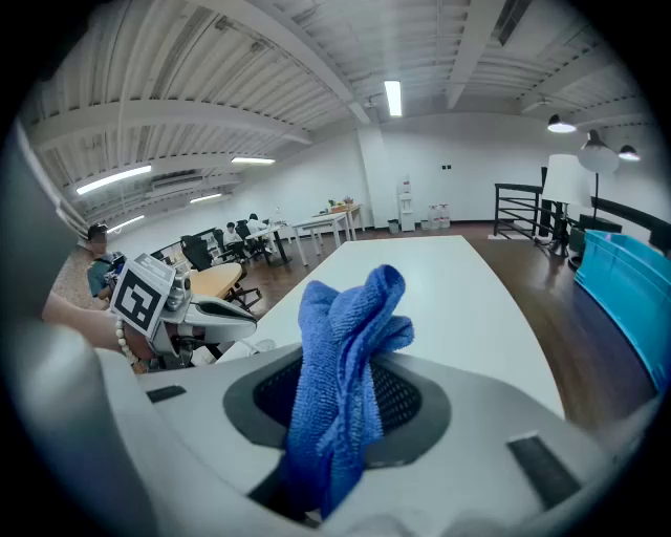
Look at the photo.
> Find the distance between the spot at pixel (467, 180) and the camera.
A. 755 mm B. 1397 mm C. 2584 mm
C.
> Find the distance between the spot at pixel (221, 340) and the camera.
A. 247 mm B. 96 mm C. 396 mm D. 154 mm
D.
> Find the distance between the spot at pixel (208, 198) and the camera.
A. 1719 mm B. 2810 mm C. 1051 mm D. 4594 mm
D.
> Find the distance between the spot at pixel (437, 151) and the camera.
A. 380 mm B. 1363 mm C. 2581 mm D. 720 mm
C.
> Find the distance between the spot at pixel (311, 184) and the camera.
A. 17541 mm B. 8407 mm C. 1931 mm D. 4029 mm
D.
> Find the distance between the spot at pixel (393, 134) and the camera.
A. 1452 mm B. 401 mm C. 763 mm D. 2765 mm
D.
